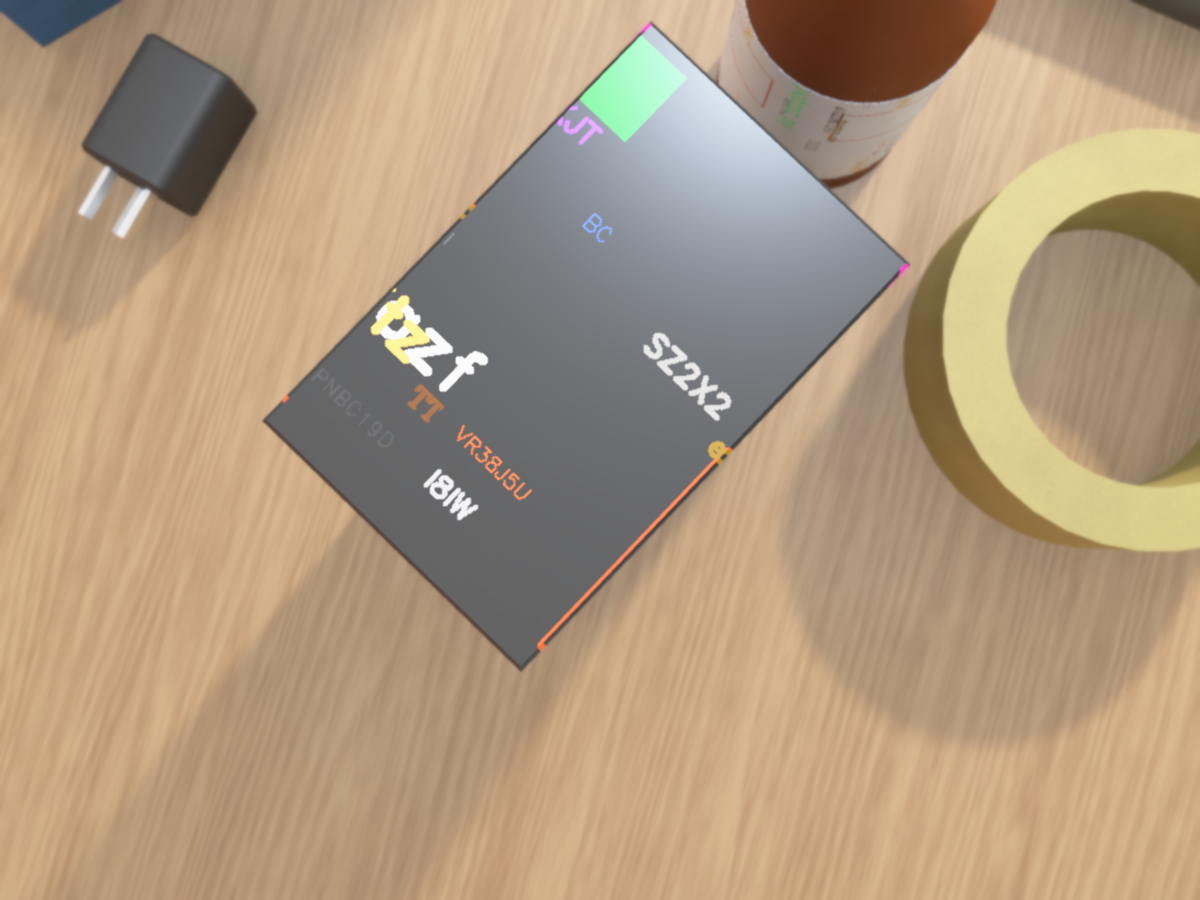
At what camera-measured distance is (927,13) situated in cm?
29.4

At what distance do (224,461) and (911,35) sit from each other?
0.734ft

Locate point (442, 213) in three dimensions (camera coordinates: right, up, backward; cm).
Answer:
(-4.6, 6.9, -40.9)

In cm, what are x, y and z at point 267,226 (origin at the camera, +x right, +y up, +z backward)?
(-9.7, 6.5, -40.9)

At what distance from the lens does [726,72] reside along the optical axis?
37.4 centimetres

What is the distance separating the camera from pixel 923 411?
39.1cm

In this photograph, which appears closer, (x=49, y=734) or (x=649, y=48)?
(x=649, y=48)

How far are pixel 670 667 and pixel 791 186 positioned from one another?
19.0cm

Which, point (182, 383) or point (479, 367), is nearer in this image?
point (479, 367)

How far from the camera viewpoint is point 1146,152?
0.360 meters

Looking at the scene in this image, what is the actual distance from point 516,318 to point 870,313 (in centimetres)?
18.7

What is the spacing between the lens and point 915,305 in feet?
1.307

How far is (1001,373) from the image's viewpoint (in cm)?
35.7

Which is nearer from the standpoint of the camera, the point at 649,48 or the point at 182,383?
the point at 649,48

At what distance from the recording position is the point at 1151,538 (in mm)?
355

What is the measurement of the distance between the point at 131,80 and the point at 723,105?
0.656 feet

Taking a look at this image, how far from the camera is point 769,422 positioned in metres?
0.405
